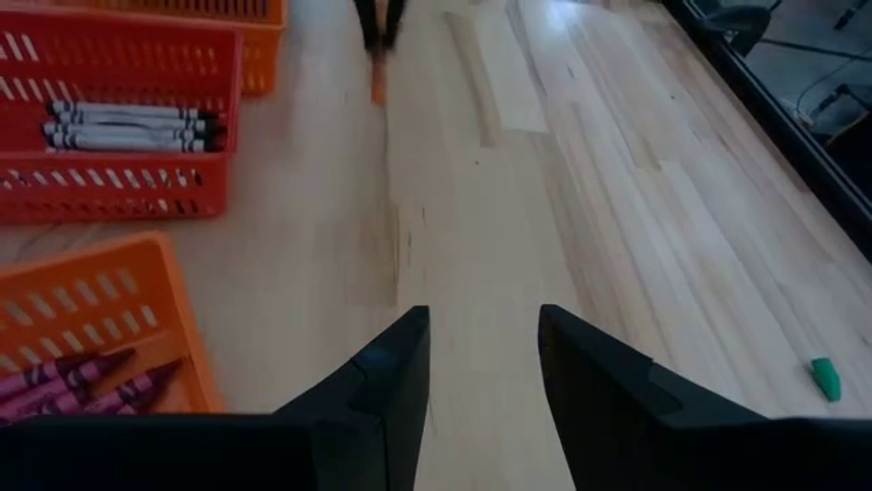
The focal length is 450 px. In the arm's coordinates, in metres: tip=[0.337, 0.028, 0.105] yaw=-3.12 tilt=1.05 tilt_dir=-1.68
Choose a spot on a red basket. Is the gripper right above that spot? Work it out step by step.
Red basket: pixel (76, 55)
Spot straight below the gripper: (406, 449)
Offset right in the image ≈ -0.203 m
Offset up in the image ≈ 0.183 m
Image right, in the arm's axes = (cos(yaw), sin(yaw)) = (cos(-3.12), sin(-3.12)) = (-1.000, -0.022)
Image up, in the arm's axes = (-sin(yaw), cos(yaw)) = (0.022, -1.000)
Move = offset right × image right + offset up × image up = -0.203 × (-1.000, -0.022) + 0.183 × (0.022, -1.000) = (0.207, -0.179) m
Target = tip + move = (0.337, 0.028) + (0.207, -0.179) = (0.544, -0.151) m
Length of the move = √(0.207² + (-0.179)²) = 0.274 m
Lined up (within 0.02 m)? 0.274 ≥ 0.02, so no
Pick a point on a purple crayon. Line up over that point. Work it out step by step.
Purple crayon: pixel (96, 368)
Spot straight below the gripper: (406, 449)
Offset right in the image ≈ -0.135 m
Offset up in the image ≈ 0.022 m
Image right, in the arm's axes = (cos(yaw), sin(yaw)) = (cos(-3.12), sin(-3.12)) = (-1.000, -0.022)
Image up, in the arm's axes = (-sin(yaw), cos(yaw)) = (0.022, -1.000)
Move = offset right × image right + offset up × image up = -0.135 × (-1.000, -0.022) + 0.022 × (0.022, -1.000) = (0.135, -0.019) m
Target = tip + move = (0.337, 0.028) + (0.135, -0.019) = (0.472, 0.009) m
Length of the move = √(0.135² + (-0.019)²) = 0.136 m
Lined up before moving (within 0.02 m)? 0.136 ≥ 0.02, so no
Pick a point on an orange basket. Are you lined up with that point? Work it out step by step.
Orange basket: pixel (98, 299)
Spot straight below the gripper: (406, 449)
Offset right in the image ≈ -0.133 m
Offset up in the image ≈ 0.040 m
Image right, in the arm's axes = (cos(yaw), sin(yaw)) = (cos(-3.12), sin(-3.12)) = (-1.000, -0.022)
Image up, in the arm's axes = (-sin(yaw), cos(yaw)) = (0.022, -1.000)
Move = offset right × image right + offset up × image up = -0.133 × (-1.000, -0.022) + 0.040 × (0.022, -1.000) = (0.134, -0.037) m
Target = tip + move = (0.337, 0.028) + (0.134, -0.037) = (0.471, -0.009) m
Length of the move = √(0.134² + (-0.037)²) = 0.139 m
Lined up (within 0.02 m)? 0.139 ≥ 0.02, so no
